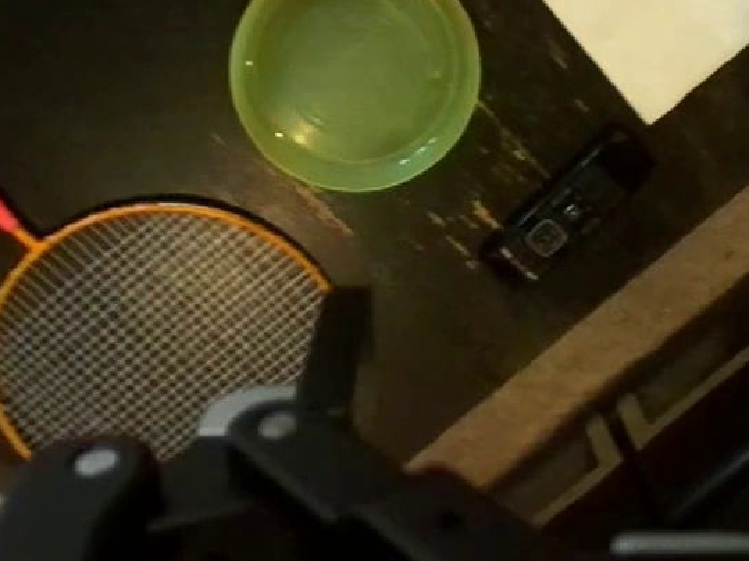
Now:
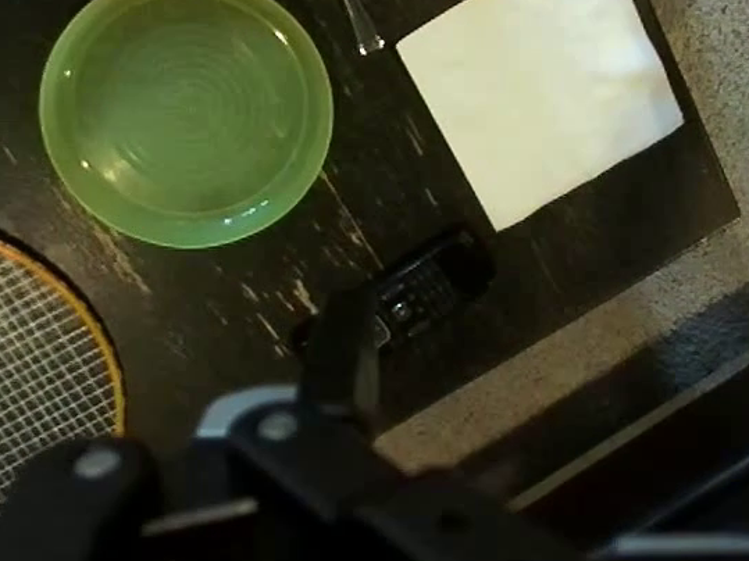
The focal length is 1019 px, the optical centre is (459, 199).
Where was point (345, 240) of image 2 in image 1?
[510, 158]
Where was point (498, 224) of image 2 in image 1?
[648, 118]
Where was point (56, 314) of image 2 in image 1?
[280, 264]
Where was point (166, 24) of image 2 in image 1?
[320, 0]
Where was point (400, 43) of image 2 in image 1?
out of view
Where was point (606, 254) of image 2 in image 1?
out of view
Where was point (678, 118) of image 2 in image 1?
out of view
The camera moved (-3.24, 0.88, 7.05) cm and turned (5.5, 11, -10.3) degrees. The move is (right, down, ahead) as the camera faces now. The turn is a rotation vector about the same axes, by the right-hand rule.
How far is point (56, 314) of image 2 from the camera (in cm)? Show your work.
Same point in image 1: (280, 264)
Lens distortion: small
Without the rotation = (280, 264) rotated by (-5.5, -11, 10.3) degrees = (48, 316)
Disparity in x = 48 - 56 = -8 px, too small to triangulate
Estimated depth: about 70.8 cm
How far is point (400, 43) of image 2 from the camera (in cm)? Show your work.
Same point in image 1: out of view, so can't triangulate
Estimated depth: about 70.4 cm
